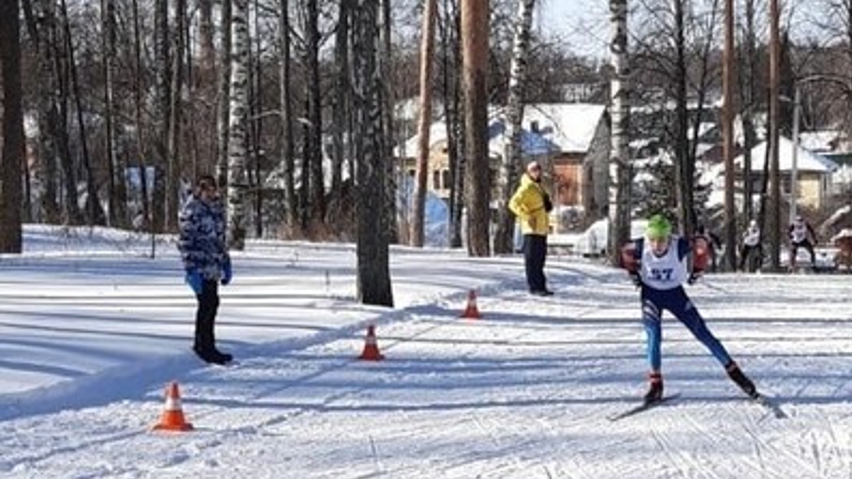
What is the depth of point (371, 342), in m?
12.30
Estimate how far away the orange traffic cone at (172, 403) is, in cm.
896.9
